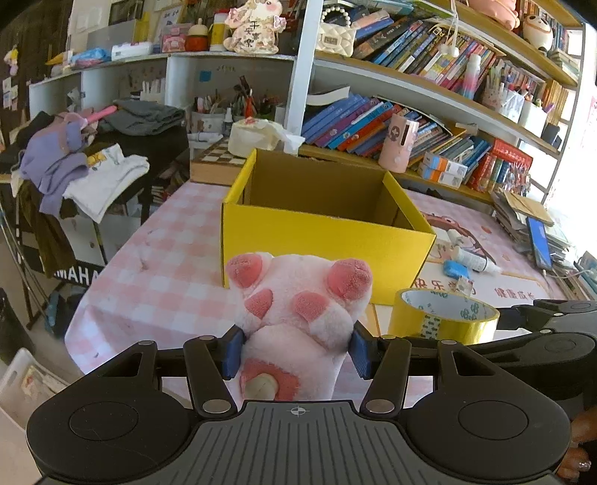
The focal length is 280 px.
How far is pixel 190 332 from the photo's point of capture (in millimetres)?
280

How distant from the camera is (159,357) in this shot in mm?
85

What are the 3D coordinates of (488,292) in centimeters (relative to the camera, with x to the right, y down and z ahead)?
(35.1, 6.5, 42.8)

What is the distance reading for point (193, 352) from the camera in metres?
0.09

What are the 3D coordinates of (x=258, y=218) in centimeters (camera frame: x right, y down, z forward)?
(-4.2, -4.0, 28.0)

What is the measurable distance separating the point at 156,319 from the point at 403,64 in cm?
86.6

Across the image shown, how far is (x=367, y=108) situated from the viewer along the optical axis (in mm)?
726

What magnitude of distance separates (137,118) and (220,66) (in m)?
0.39

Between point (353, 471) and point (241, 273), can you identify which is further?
point (241, 273)

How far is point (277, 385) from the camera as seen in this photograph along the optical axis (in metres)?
0.11

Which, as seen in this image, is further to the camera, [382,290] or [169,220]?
[169,220]

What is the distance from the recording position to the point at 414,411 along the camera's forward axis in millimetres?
55

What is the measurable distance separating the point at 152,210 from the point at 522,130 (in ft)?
4.57

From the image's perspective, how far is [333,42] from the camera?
0.56 m

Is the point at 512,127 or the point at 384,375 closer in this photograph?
the point at 384,375

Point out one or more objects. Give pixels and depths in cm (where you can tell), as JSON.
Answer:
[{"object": "tape roll", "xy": [444, 317]}, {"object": "pink plush paw", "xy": [298, 309], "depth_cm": 12.3}, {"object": "yellow cardboard box", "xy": [324, 242], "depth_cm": 29.8}]

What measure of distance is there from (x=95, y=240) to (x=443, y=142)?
1.45 meters

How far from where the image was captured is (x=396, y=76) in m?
0.62
